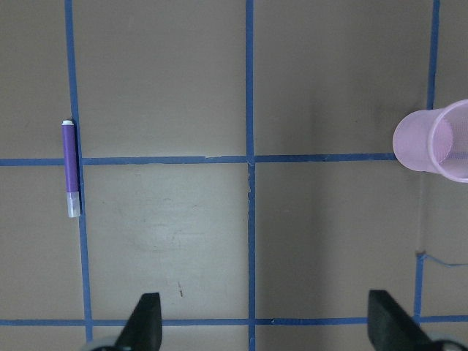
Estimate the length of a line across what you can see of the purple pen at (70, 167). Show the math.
Actual span ≈ 13.6 cm
Edge pixels: (67, 120), (74, 216)
Span in the image = √((74 − 67)² + (216 − 120)²) = 96 px
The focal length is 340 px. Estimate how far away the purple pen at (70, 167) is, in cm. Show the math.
Depth = focal length × actual span ÷ span in the image = 340 × 13.6 ÷ 96 = 48.2 cm
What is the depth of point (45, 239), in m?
0.487
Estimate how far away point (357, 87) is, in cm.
46.5
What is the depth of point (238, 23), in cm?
45.5
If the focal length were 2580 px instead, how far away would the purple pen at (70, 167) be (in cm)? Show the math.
Depth = focal length × actual span ÷ span in the image = 2580 × 13.6 ÷ 96 = 365.5 cm
